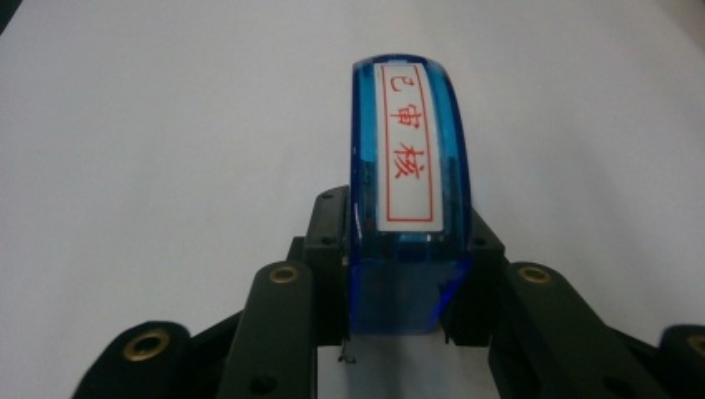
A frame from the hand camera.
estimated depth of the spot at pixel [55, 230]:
123 mm
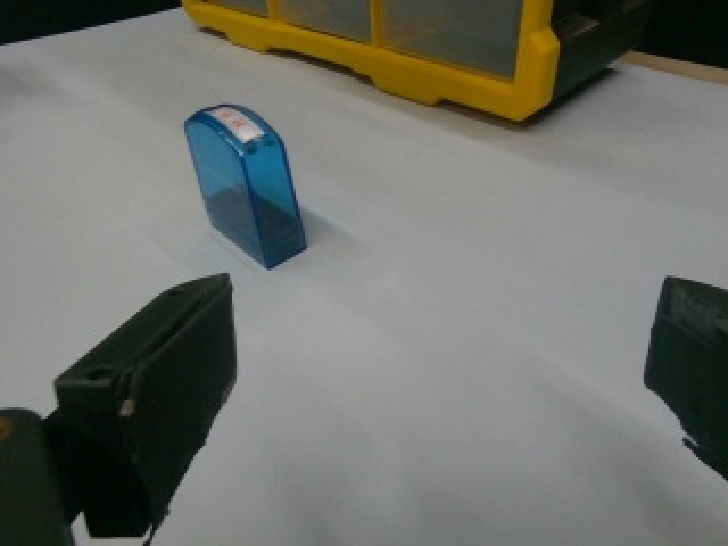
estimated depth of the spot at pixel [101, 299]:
209 mm
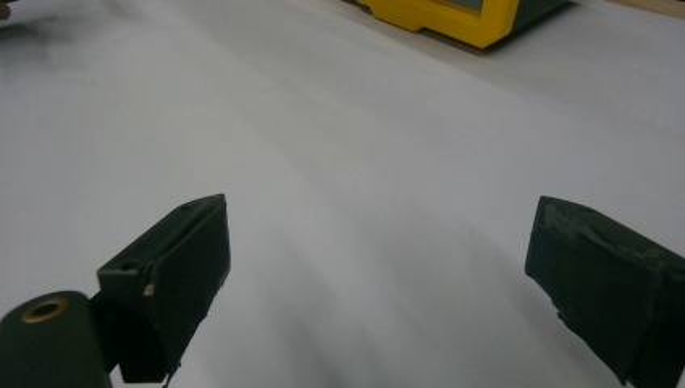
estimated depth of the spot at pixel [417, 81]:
248 mm
